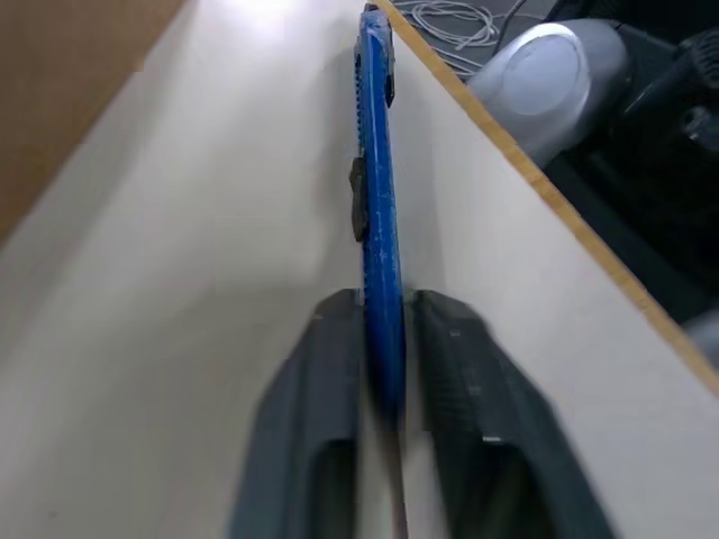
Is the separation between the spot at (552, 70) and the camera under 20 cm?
no
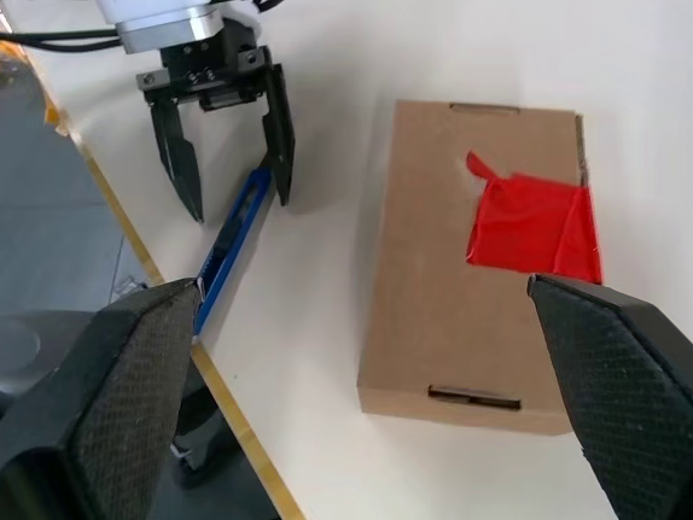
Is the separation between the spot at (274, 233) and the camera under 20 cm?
no
